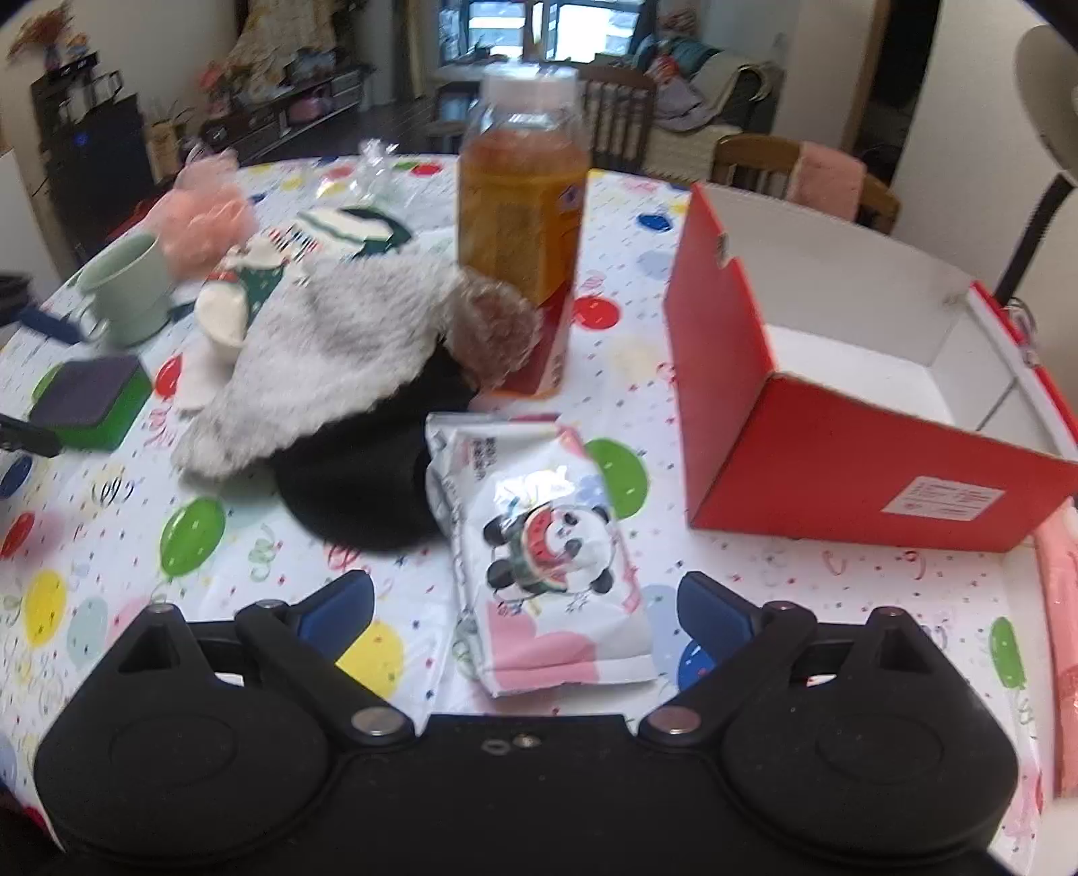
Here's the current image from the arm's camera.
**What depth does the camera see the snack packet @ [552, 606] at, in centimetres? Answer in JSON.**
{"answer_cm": 18.9}

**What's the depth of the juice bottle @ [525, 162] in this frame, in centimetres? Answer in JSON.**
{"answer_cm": 19.1}

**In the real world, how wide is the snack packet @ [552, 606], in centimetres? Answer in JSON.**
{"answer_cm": 7.1}

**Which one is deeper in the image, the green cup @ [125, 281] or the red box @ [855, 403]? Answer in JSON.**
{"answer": "green cup"}

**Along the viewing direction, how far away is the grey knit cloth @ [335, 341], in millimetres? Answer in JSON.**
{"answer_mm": 255}

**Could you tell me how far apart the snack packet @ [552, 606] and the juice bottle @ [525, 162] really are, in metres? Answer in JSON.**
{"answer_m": 0.186}

